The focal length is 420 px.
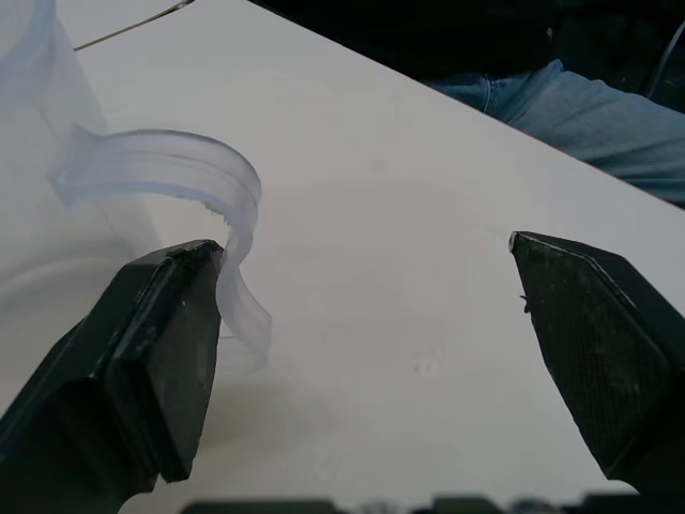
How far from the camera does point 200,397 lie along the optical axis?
77mm

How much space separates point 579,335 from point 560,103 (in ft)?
1.92

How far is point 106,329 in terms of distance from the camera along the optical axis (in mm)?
61

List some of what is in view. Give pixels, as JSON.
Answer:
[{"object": "cup handle", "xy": [202, 192]}]

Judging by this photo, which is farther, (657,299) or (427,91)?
(427,91)

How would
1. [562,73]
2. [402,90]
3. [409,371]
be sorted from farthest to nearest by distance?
[562,73]
[402,90]
[409,371]

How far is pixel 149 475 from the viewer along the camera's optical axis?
65 millimetres

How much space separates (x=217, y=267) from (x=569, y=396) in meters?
0.08

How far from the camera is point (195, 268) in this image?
7.9 centimetres

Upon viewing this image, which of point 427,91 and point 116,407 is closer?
point 116,407

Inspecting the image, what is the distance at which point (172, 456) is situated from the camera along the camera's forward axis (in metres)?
0.07

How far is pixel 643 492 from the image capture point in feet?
0.20

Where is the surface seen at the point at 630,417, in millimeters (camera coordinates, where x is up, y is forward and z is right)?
(-25, 62, 43)

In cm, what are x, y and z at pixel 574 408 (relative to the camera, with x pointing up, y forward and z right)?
(-2.8, 7.5, 4.2)

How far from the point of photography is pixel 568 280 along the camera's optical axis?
0.08 metres

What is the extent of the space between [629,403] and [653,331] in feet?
0.04

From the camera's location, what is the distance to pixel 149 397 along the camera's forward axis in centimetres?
6.0

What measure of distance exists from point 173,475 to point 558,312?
7.5 centimetres
